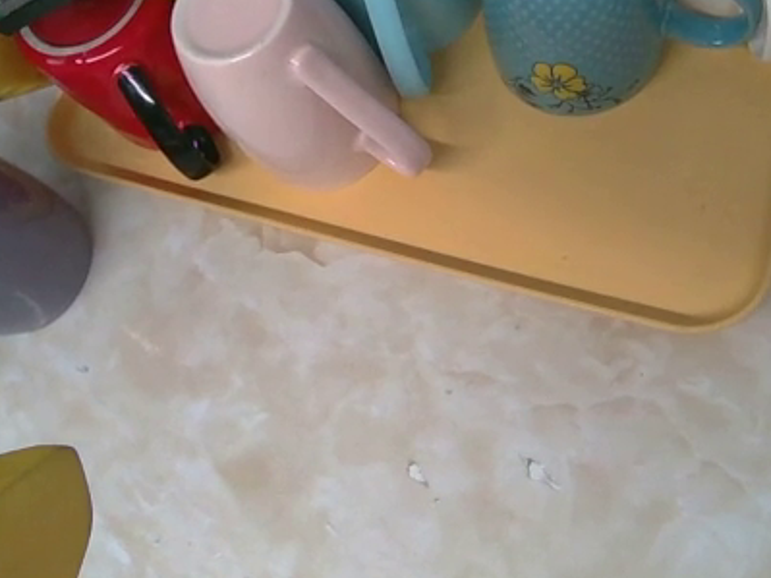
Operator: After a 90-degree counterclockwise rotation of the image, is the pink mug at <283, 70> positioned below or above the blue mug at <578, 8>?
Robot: below
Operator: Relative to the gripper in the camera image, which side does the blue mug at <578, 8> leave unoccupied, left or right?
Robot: left
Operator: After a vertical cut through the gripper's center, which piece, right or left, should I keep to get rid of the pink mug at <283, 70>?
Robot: right
